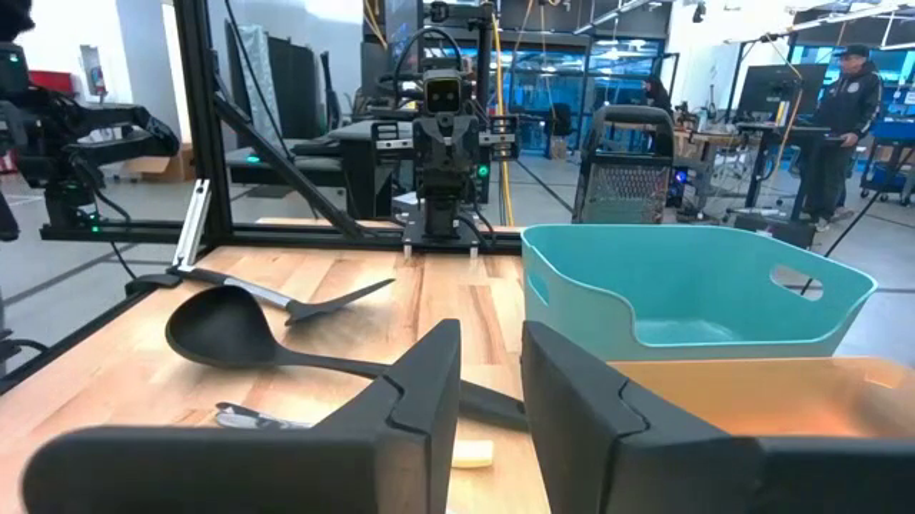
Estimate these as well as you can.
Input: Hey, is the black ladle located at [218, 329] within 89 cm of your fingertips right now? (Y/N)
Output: Y
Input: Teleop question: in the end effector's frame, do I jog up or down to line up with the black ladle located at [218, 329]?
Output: down
